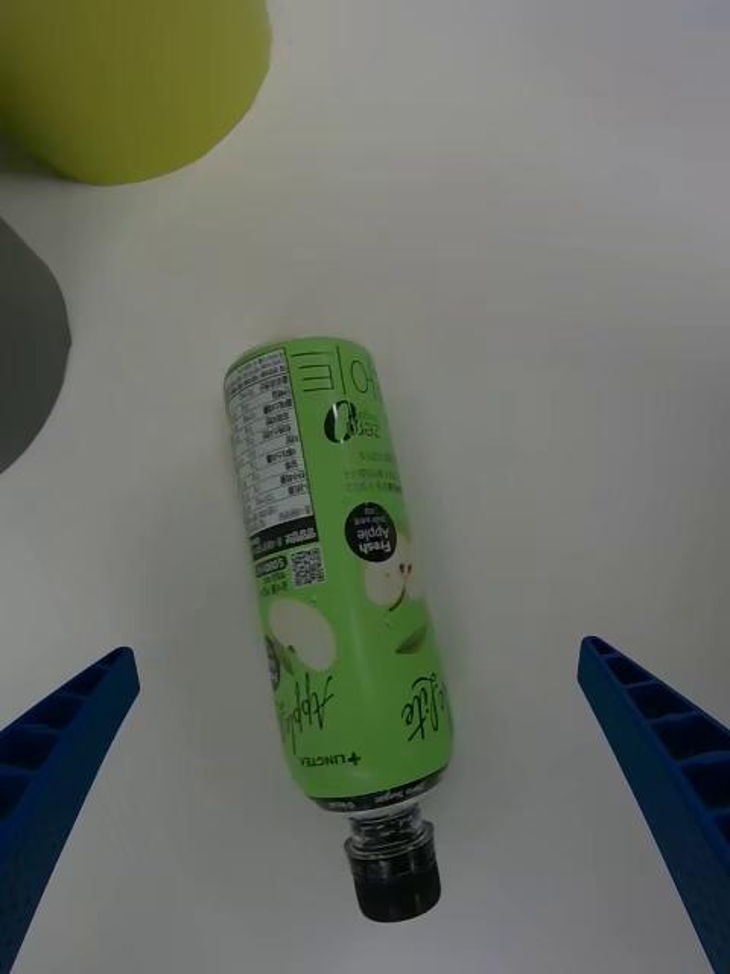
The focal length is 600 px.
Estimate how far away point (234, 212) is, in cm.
31.0
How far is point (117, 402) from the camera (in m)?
0.30
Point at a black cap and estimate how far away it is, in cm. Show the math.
Location: (394, 880)
Endpoints: (356, 884), (437, 871)
Apparent size = sqrt((437 - 356)**2 + (884 - 871)**2) = 82 px
Actual size ~ 2.8 cm
Depth = focal length * actual size / apparent size = 600 * 2.8 / 82 = 20.5 cm
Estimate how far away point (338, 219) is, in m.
0.30
